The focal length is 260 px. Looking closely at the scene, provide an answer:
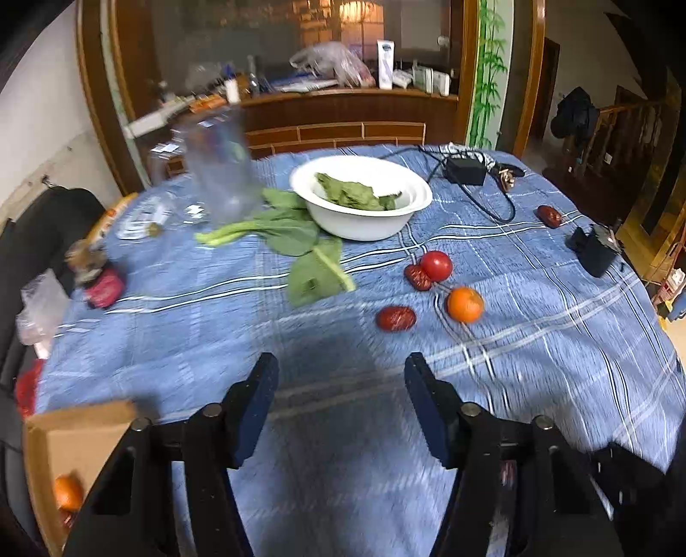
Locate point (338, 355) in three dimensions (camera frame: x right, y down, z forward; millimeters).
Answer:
(-3, 52, 199)

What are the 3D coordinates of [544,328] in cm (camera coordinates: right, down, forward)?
(19.8, 3.9, 19.9)

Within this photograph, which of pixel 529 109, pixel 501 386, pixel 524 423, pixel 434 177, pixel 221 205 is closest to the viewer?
pixel 524 423

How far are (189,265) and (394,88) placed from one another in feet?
2.480

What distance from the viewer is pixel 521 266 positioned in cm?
25.2

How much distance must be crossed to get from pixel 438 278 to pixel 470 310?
0.046 m

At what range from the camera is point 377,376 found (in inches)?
7.36

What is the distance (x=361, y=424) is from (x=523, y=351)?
0.507 ft

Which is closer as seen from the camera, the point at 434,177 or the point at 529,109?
the point at 434,177

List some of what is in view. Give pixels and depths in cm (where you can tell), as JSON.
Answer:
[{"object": "cardboard tray", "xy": [64, 433]}, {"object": "clear jug", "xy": [219, 172]}, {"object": "mandarin", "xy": [465, 304], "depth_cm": 20.2}, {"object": "red date", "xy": [397, 318], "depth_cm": 20.4}, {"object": "tomato", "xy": [436, 266], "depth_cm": 23.0}, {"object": "red jar", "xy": [103, 287]}]

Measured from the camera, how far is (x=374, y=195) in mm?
304

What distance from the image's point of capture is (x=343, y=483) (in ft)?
0.455

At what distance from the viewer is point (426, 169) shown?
396 mm

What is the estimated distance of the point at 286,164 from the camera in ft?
1.354

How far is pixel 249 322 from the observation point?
22.0cm

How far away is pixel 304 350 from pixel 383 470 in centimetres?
11.0

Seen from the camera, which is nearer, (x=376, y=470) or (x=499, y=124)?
(x=376, y=470)

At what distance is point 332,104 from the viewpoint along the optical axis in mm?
634
